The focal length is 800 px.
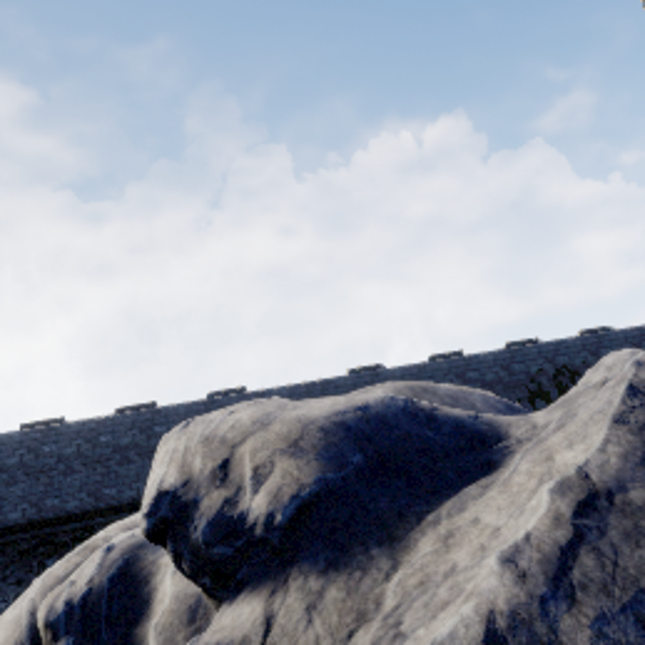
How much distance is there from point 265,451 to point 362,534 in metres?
0.74

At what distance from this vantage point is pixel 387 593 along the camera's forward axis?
329 centimetres

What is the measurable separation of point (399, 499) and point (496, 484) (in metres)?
0.49

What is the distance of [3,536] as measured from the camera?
23.9 metres

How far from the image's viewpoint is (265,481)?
396 centimetres

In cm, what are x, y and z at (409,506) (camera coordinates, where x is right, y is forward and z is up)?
(45, 387, -87)

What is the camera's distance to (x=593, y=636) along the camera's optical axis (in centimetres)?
261

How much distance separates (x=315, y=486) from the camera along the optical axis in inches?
154

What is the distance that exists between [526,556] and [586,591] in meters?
0.25

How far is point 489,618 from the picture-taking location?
8.88ft

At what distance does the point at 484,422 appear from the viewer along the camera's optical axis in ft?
16.4

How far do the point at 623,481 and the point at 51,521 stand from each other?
2266 centimetres

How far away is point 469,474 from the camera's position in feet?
13.9

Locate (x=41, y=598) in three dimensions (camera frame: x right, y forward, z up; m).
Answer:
(-1.69, 5.46, -1.70)

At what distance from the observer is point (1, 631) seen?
539 cm

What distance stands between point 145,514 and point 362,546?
109cm

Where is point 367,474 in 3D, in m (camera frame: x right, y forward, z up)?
(0.27, 4.18, -0.77)
